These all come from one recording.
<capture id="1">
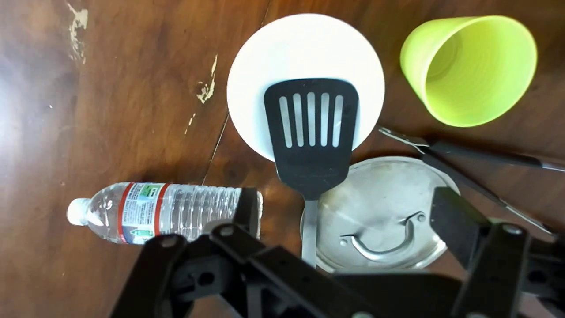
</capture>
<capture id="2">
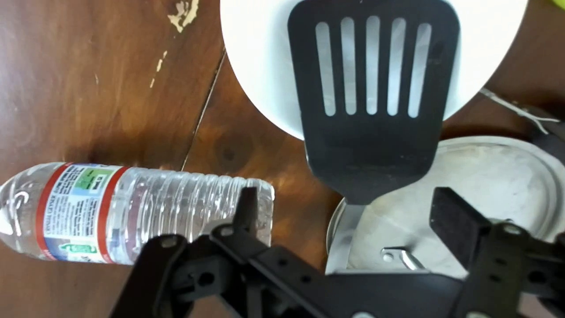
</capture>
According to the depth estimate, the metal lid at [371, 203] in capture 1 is thirty-seven centimetres from the camera.
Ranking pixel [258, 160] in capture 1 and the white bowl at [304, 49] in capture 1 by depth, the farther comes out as pixel [258, 160] in capture 1.
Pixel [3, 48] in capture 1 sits twenty-nine centimetres from the camera.
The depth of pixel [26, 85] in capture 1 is thirty-one centimetres.
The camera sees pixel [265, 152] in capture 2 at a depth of twenty-three centimetres.
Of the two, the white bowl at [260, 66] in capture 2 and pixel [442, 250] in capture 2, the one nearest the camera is the white bowl at [260, 66] in capture 2.
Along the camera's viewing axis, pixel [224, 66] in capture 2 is twenty centimetres out.
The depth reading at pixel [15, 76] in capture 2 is twenty centimetres.
